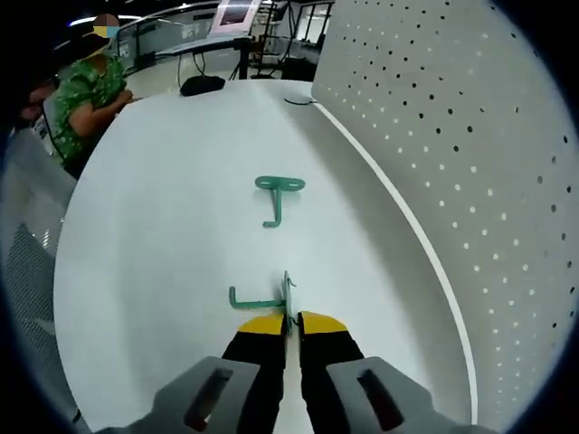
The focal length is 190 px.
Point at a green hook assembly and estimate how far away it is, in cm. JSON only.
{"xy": [278, 184], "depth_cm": 17.0}
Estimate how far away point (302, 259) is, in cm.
14.7
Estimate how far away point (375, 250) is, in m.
0.164
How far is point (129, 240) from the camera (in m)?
0.124
